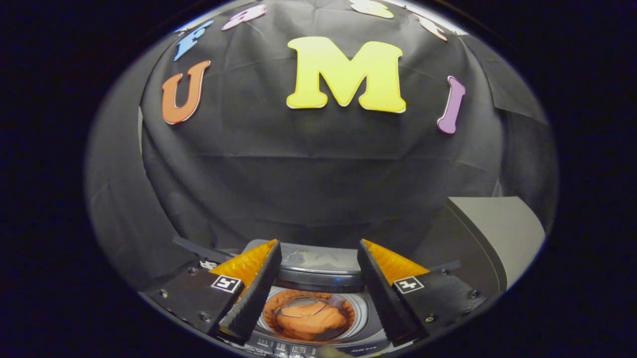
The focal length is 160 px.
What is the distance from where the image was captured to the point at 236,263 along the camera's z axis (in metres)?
0.090

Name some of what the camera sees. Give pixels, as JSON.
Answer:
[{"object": "small top-loading washing machine", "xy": [319, 342]}, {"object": "round drum", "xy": [360, 311]}]

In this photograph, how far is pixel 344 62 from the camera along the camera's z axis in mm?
269

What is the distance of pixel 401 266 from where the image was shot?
8.9 cm

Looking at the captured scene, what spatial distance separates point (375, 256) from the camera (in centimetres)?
11.3

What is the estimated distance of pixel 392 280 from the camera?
0.074m

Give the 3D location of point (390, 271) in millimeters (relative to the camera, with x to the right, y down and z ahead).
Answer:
(46, 71, 86)

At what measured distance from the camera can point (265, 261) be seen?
101 mm

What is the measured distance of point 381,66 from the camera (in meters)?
0.268

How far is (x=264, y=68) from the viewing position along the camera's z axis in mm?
275

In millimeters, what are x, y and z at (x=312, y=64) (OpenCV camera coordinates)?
(-24, -311, 274)
